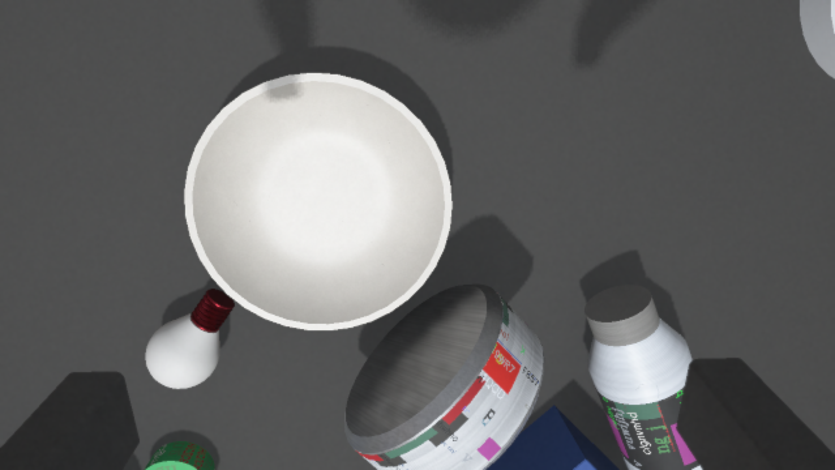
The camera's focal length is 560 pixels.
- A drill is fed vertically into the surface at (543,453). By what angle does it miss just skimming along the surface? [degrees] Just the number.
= 0
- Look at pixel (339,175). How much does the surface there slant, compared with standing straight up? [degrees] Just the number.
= 90
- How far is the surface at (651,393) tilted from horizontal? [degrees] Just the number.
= 14
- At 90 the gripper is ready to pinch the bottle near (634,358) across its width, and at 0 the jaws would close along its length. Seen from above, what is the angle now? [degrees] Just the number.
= 67
